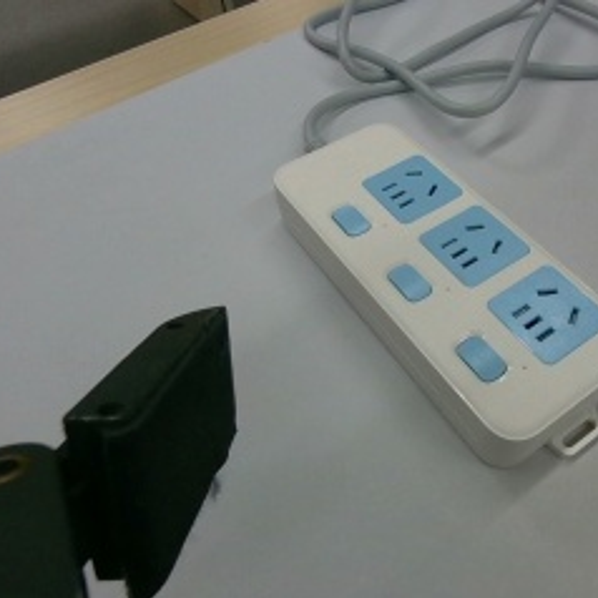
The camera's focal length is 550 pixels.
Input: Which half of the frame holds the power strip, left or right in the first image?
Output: right
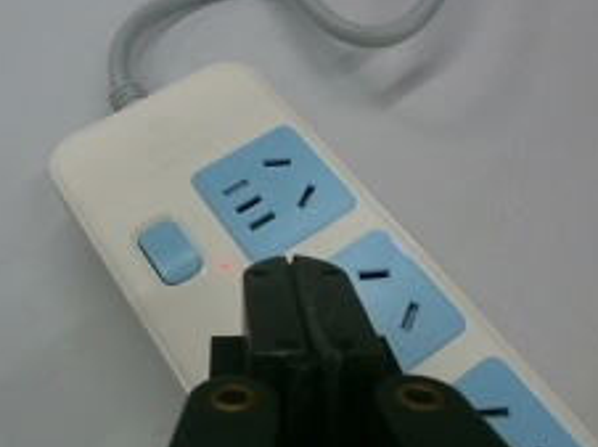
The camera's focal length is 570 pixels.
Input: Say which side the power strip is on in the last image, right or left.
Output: left
